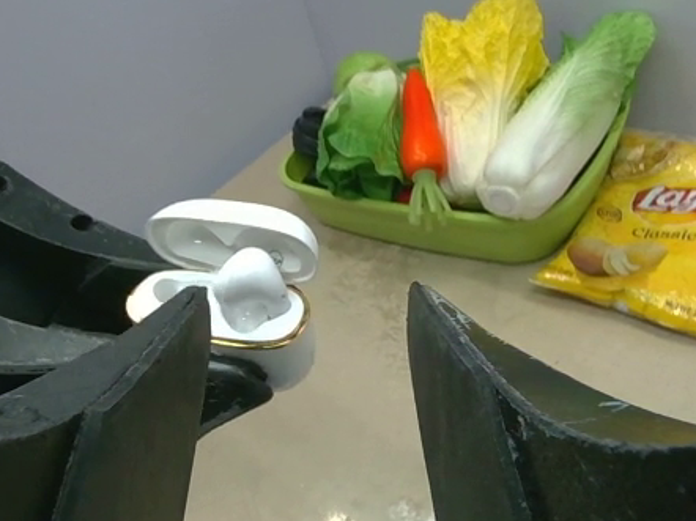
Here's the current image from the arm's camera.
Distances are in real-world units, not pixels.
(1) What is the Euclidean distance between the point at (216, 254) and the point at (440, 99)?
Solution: 47.8cm
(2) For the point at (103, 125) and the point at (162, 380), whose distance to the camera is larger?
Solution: the point at (103, 125)
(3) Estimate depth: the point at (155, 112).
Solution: 82.2cm
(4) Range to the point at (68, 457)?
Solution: 6.4cm
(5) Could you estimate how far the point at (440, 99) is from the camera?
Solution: 61.1cm
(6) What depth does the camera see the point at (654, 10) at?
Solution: 63.3cm
